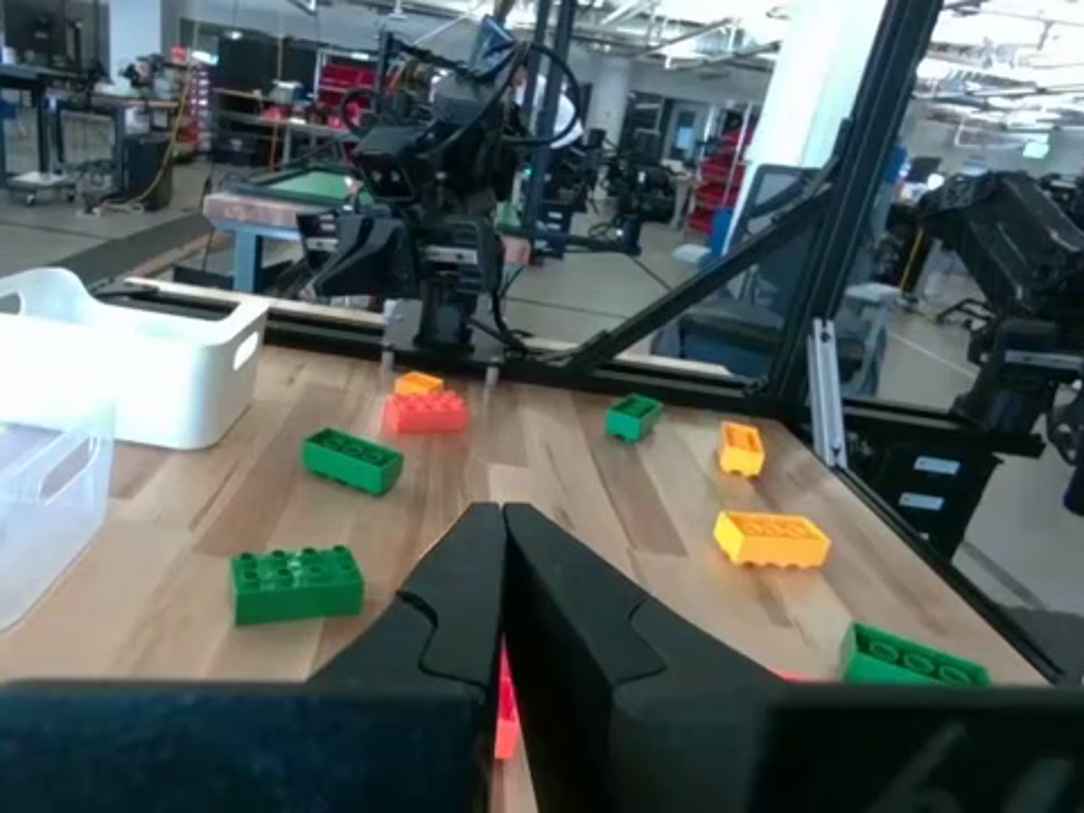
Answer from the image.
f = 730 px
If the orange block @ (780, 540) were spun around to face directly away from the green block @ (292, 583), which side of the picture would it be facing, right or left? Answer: right
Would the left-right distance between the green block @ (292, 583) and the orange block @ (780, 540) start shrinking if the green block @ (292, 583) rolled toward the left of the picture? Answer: no
